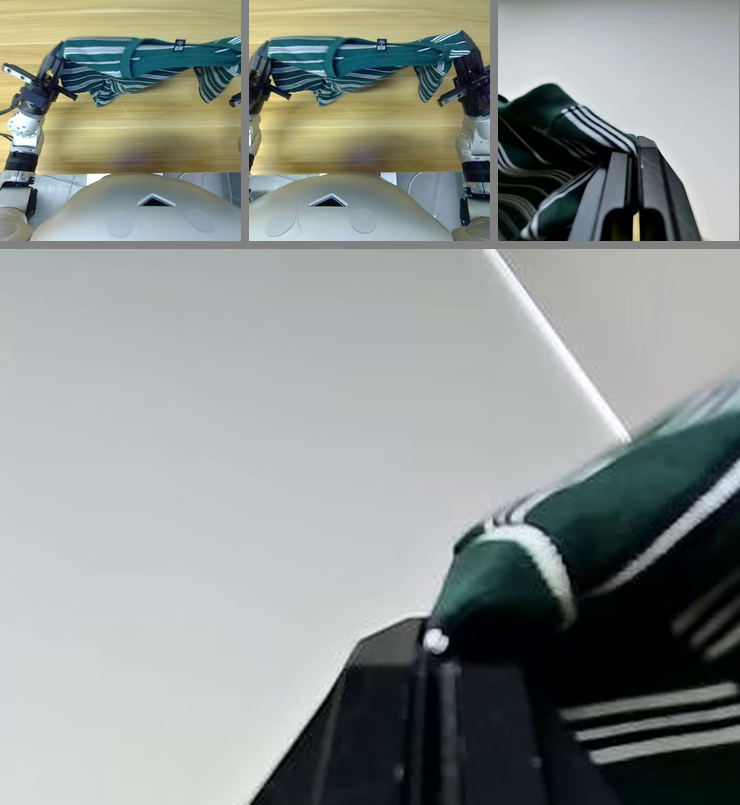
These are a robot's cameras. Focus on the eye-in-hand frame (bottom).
distance from camera to the spot at pixel 49,571?
[A] 292 millimeters
[B] 567 millimeters
Answer: [B] 567 millimeters
Could you estimate how far the spot at pixel 120,656 is from the camera?
[A] 952 millimeters
[B] 551 millimeters
Answer: [B] 551 millimeters
checking depth order, the spot at pixel 309,516 or the spot at pixel 531,535 nearer the camera?
[A] the spot at pixel 531,535
[B] the spot at pixel 309,516
Answer: [A] the spot at pixel 531,535
Distance of the spot at pixel 554,776 from the lens?
[A] 61 millimeters
[B] 288 millimeters
[C] 133 millimeters
[D] 28 millimeters
Answer: [A] 61 millimeters
Measure the spot at pixel 309,516 to the spot at pixel 531,535, straight line.
[A] 608 millimeters
[B] 369 millimeters
Answer: [A] 608 millimeters
Could you check if the spot at pixel 350,753 is closer to the camera than 140 millimeters?
[A] Yes
[B] No
Answer: [A] Yes
